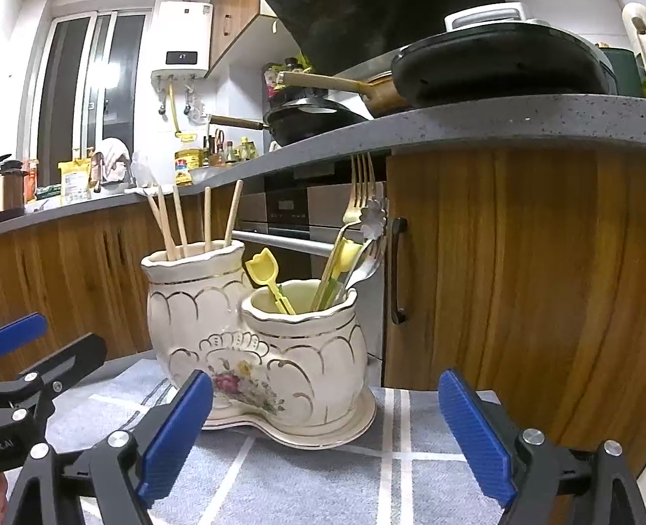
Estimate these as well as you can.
range to the gold fork at column 360, row 191 (cm): 25
range to the spot at pixel column 215, row 118 (cm): 90
range to the silver flower-handled spoon at column 373, row 227 (cm): 22
range to the cream ceramic two-pot utensil holder at column 256, row 344 (cm): 19
range to the grey checked cloth at column 327, row 507 (cm): 16
range to the spot at pixel column 434, row 247 (cm): 38
